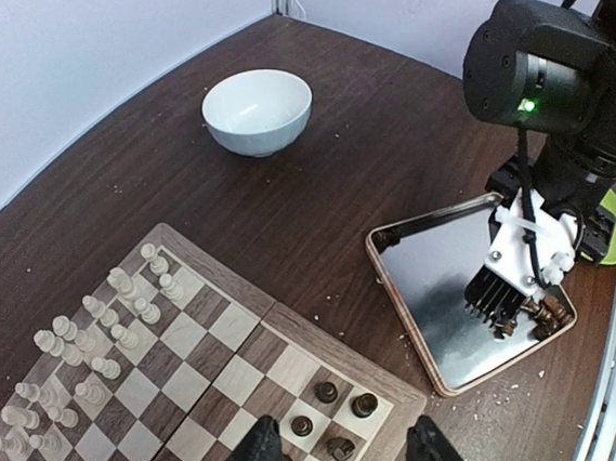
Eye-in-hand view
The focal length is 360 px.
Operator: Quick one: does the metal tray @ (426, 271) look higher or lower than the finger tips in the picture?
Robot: The metal tray @ (426, 271) is higher in the picture.
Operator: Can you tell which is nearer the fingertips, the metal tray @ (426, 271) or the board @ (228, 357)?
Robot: Between the board and the metal tray, the end-of-arm tool is nearest to the board.
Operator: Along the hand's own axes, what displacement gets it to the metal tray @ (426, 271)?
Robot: Measured from the fingertips in the gripper's own frame, the metal tray @ (426, 271) lies 76 millimeters to the right, 76 millimeters down and 236 millimeters forward.
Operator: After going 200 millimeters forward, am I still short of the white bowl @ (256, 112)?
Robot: Yes
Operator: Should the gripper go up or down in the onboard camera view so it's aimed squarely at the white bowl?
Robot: For the fingers to point right at the white bowl, the wrist-cam view says move up.
